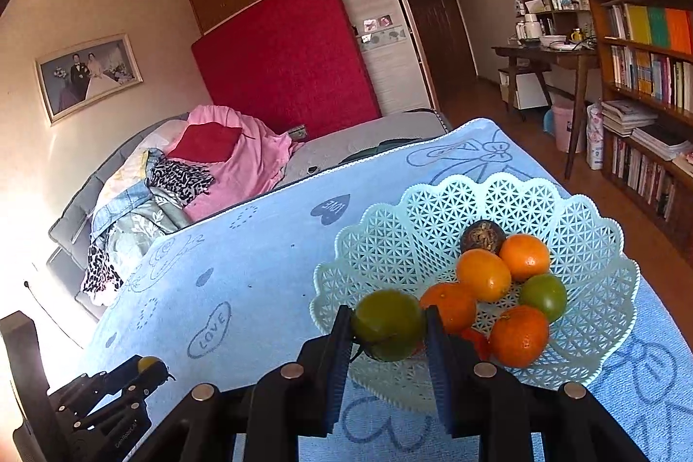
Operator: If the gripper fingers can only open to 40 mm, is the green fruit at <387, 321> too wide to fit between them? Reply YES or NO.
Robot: NO
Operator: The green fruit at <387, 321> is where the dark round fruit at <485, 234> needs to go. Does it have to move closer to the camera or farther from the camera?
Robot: closer
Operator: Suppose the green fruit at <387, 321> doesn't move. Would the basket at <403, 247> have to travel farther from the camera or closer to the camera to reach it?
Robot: closer
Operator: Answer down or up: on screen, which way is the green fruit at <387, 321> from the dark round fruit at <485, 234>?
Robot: down
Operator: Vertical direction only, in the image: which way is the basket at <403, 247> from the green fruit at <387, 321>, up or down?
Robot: up
